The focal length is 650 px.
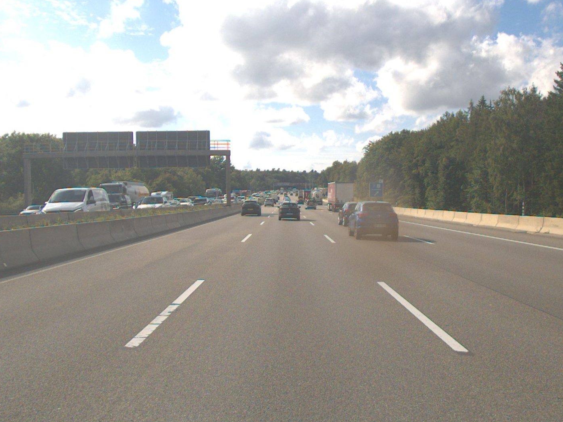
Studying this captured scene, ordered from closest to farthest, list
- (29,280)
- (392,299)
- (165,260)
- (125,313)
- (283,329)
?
(283,329) → (125,313) → (392,299) → (29,280) → (165,260)

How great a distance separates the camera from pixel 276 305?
9.57 m

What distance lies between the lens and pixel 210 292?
11.0 meters

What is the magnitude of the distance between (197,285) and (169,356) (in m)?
5.42

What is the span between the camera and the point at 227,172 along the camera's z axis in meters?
78.7

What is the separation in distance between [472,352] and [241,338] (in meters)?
2.52

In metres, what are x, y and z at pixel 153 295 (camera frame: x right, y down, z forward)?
(-2.07, 1.30, 10.58)

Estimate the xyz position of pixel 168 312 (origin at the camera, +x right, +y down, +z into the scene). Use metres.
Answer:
(-1.56, 1.34, 9.05)

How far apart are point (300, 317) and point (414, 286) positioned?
3938mm

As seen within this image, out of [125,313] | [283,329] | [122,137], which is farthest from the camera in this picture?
[122,137]

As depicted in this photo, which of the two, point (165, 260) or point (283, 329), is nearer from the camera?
point (283, 329)

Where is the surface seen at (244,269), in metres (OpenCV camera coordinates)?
(-0.83, 1.25, 14.64)

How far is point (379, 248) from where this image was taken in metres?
21.5

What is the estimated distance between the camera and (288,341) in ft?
23.6

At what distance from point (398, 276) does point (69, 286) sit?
6.48m

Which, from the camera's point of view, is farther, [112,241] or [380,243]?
[380,243]

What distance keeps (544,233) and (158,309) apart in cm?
2608

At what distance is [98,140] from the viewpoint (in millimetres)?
79955

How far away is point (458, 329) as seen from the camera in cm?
793

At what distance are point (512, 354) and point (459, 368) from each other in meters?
0.91

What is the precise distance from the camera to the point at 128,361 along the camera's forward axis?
6230 mm

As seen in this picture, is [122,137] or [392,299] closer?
[392,299]

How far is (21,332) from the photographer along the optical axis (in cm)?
773
